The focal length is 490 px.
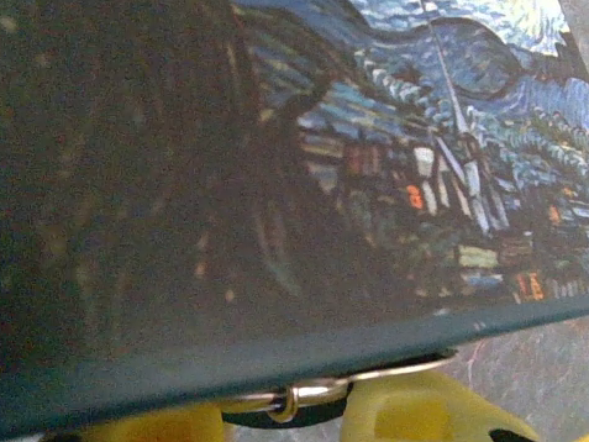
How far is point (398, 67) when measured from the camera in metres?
0.078

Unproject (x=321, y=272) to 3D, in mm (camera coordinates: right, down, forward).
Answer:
(3, 6, 57)

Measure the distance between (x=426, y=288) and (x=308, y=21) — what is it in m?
0.041

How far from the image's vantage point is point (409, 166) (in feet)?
0.232

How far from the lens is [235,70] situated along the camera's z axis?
5.9 centimetres

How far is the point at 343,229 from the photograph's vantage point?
0.060m

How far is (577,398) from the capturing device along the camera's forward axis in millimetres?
414

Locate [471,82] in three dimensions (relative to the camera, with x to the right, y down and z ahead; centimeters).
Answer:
(3.2, -2.5, 8.8)

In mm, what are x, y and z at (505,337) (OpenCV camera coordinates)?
(135, 74, 318)

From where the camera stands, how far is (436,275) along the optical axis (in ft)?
0.216

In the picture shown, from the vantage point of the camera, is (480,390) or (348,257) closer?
(348,257)

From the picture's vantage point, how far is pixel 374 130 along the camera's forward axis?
0.227 ft

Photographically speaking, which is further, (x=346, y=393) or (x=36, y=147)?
(x=346, y=393)

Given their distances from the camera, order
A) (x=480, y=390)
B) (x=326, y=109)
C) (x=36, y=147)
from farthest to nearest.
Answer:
(x=480, y=390) → (x=326, y=109) → (x=36, y=147)

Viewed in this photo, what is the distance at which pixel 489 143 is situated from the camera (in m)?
0.084

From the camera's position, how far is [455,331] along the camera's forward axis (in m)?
0.065

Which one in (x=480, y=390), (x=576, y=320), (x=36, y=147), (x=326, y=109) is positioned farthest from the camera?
(x=576, y=320)

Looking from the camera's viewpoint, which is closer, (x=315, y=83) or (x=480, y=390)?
(x=315, y=83)

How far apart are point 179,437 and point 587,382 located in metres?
0.460

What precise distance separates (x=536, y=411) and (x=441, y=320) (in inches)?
14.00

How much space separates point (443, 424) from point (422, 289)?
0.066 feet

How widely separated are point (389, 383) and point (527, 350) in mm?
309
